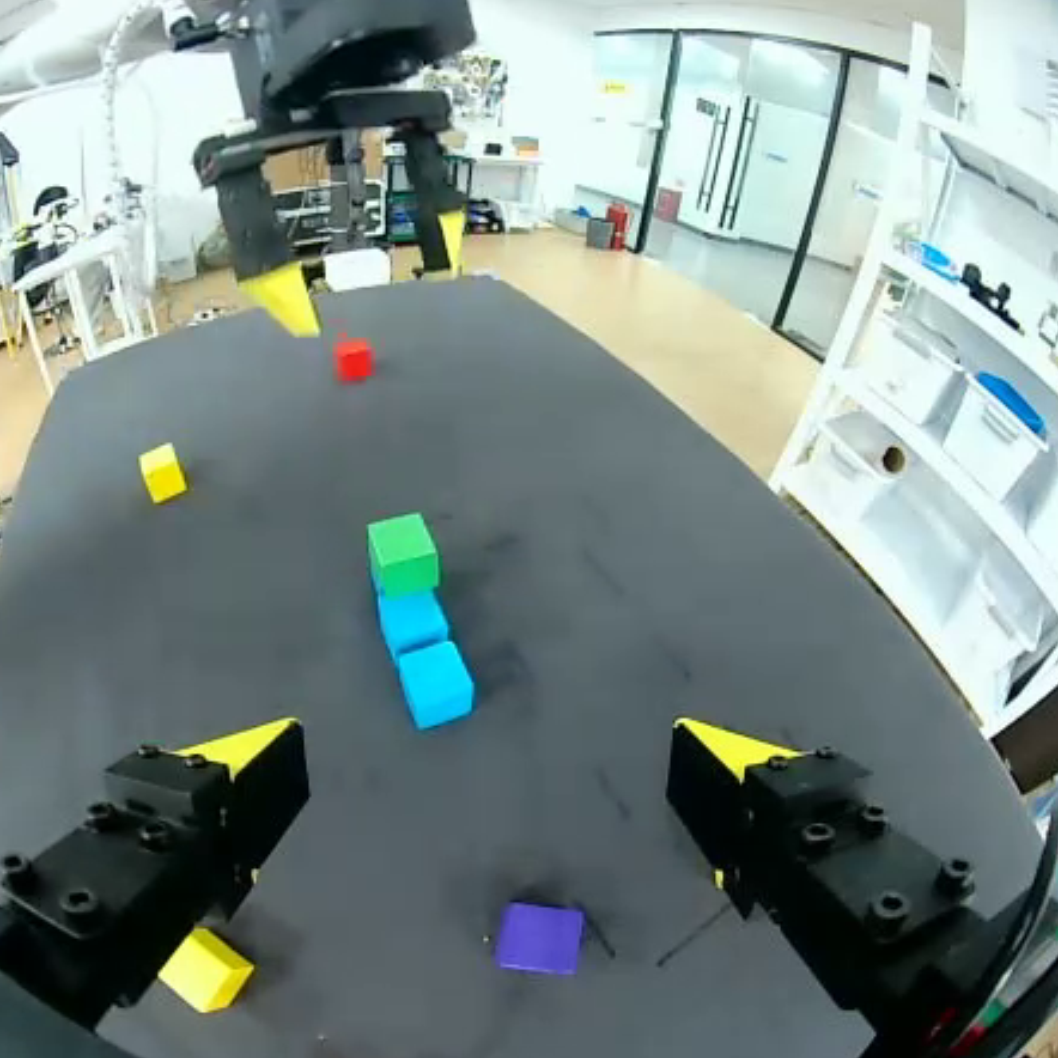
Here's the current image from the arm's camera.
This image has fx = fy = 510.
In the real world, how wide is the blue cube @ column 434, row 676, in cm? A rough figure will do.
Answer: 3
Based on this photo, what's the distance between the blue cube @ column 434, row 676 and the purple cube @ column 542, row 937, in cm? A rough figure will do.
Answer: 13
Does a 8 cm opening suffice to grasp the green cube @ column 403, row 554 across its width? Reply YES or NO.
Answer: YES
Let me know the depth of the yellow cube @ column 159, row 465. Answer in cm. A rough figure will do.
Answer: 32
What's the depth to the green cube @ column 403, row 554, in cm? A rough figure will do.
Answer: 25
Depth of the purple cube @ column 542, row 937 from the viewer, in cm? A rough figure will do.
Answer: 16
